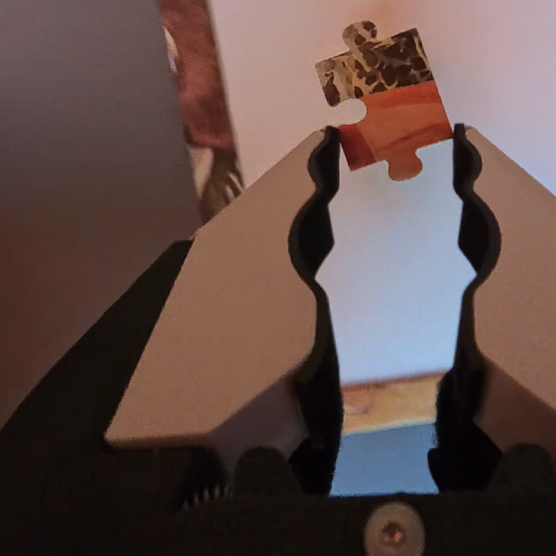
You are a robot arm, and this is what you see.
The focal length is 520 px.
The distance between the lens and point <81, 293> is 0.20 m.
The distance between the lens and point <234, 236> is 0.10 m.
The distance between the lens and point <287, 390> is 0.07 m.
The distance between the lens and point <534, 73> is 0.14 m.
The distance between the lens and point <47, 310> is 0.21 m.
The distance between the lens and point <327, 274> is 0.18 m.
